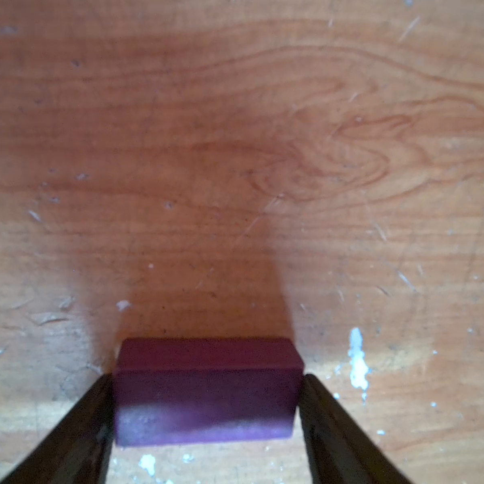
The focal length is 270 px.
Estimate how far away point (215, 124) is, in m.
0.078
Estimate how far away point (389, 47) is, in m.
0.078
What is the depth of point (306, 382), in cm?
8.7
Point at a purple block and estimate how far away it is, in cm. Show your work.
Location: (206, 389)
Edge pixels: (114, 392), (298, 391)
Apparent size = sqrt((298 - 114)^2 + (392 - 391)^2) = 184 px
Real size ≈ 5.7 cm
Depth = focal length * real size / apparent size = 270 * 5.7 / 184 = 8.4 cm
